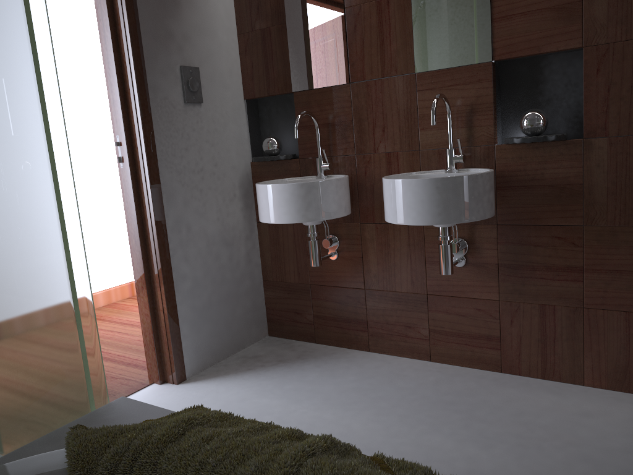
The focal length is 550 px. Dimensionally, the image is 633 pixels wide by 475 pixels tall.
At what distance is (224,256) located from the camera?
8.90 feet

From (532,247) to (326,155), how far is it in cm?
97

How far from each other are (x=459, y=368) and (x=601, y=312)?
0.63 meters

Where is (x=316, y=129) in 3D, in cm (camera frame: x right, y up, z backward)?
(0, 50, -253)

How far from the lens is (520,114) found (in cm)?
219

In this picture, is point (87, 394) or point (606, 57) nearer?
point (87, 394)

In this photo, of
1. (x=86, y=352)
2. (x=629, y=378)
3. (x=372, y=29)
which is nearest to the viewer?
(x=86, y=352)

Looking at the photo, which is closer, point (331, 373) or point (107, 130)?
point (331, 373)

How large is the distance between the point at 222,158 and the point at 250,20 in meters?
0.69

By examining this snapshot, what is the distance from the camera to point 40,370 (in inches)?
46.5

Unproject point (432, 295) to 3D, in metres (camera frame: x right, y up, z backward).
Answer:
(0.51, -0.26, -2.42)

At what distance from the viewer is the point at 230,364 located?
105 inches

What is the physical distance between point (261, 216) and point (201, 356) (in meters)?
0.75

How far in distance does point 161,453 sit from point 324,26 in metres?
2.03

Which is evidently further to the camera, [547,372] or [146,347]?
[146,347]

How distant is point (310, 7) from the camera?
249 cm

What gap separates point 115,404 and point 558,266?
1.65 meters

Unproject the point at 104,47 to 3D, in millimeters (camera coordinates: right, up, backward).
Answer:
(-879, 789, -2276)

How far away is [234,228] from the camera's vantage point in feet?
9.09

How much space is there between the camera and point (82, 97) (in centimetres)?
379

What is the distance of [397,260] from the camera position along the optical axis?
249cm

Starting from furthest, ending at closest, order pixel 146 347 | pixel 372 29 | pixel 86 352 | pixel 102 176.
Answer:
1. pixel 102 176
2. pixel 146 347
3. pixel 372 29
4. pixel 86 352

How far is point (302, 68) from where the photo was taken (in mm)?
2573
